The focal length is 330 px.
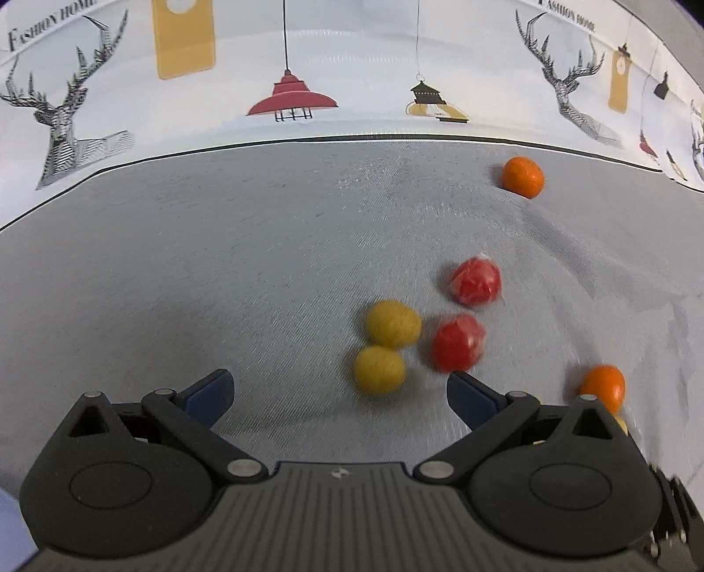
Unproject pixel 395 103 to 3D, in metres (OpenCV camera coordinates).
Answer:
(0.050, -0.181, 0.272)

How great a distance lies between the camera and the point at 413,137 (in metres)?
0.252

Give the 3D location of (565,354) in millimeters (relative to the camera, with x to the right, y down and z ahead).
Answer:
(148, 41, 180)

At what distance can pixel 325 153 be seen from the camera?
0.235 metres

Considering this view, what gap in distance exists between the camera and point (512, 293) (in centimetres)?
19.6

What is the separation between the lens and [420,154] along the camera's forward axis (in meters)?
0.244

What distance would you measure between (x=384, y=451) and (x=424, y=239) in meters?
0.133

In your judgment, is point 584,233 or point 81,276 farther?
point 584,233

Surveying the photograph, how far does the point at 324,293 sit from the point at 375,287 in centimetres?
2.9

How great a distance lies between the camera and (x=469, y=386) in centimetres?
11.7

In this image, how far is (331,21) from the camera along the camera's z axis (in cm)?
23.5

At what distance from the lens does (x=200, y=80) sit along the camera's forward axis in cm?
24.3

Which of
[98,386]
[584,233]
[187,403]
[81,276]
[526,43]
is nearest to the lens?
[187,403]

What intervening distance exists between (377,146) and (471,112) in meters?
0.132

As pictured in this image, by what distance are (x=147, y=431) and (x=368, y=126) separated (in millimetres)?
266

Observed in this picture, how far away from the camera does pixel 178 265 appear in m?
0.186

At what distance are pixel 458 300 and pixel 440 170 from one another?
11.1 centimetres

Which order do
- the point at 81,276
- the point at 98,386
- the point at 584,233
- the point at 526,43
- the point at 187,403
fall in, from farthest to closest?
the point at 526,43, the point at 584,233, the point at 81,276, the point at 98,386, the point at 187,403

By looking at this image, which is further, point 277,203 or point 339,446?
point 277,203

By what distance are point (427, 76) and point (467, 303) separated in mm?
254

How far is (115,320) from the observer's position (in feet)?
0.546

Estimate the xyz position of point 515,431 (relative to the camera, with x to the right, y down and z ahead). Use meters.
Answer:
(0.045, 0.036, 0.072)

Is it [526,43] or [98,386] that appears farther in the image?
[526,43]
